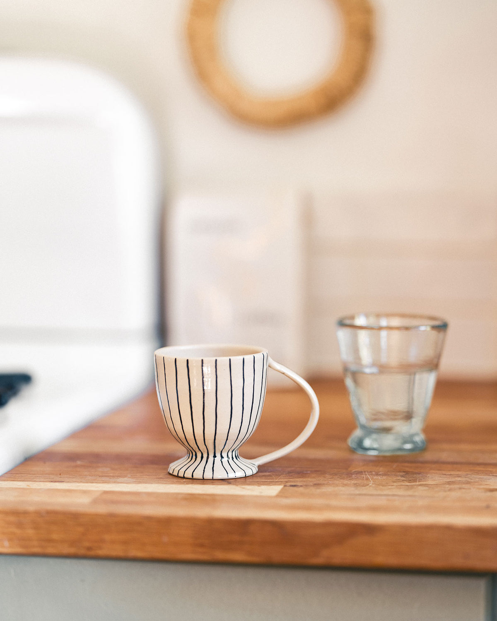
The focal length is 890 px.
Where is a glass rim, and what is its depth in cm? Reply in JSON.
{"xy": [386, 316], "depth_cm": 79.5}
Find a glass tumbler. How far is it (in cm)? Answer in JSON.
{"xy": [390, 377], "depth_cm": 72.6}
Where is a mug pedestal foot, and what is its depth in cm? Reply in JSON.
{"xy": [212, 467], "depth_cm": 65.2}
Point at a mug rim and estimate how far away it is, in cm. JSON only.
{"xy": [208, 354], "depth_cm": 69.6}
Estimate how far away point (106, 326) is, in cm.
102.4
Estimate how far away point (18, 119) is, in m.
1.009
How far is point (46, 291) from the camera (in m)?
1.030
